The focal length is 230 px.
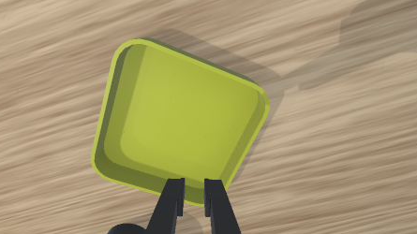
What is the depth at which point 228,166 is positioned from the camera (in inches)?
9.60

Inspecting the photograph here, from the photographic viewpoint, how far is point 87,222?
27.8 cm

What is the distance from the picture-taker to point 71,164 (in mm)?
247

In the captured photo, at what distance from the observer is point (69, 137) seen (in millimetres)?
236

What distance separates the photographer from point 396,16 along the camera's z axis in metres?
0.216

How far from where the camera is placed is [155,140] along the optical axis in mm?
240

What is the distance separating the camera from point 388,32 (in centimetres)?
22.0

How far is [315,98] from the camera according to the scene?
23.8cm

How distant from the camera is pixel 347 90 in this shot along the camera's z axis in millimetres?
237

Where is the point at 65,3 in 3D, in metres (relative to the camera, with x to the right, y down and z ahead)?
(-0.118, -0.092, 0.195)
